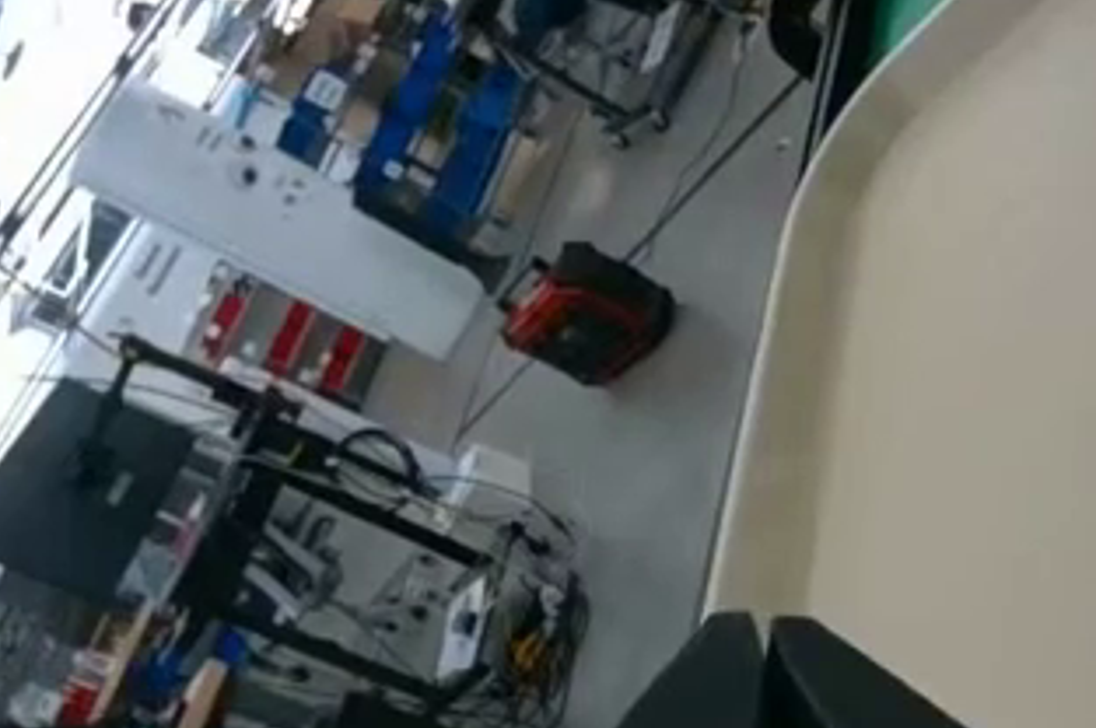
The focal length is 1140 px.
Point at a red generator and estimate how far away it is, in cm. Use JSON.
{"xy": [593, 313], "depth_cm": 333.8}
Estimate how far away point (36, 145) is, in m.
4.243
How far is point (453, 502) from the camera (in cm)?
352.7
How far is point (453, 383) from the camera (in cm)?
430.8
